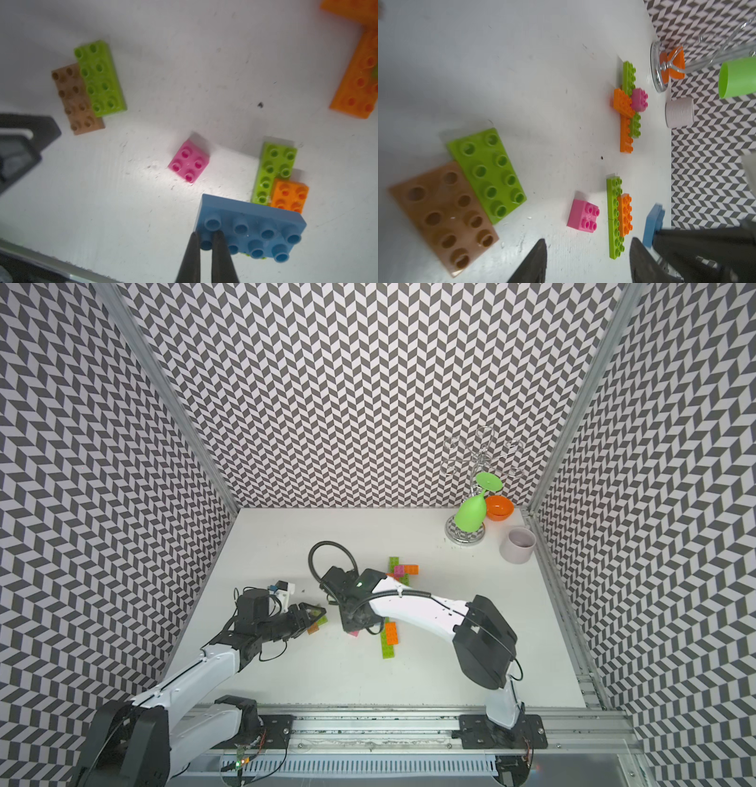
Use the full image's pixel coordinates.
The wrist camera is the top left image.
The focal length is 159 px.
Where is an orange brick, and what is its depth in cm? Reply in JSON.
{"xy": [290, 196], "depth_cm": 16.1}
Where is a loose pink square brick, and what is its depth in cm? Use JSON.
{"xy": [189, 161], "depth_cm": 15.9}
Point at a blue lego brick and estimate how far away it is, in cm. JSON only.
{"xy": [254, 228], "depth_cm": 8.8}
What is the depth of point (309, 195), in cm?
17.5
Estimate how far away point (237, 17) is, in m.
0.141
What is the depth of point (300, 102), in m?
0.152
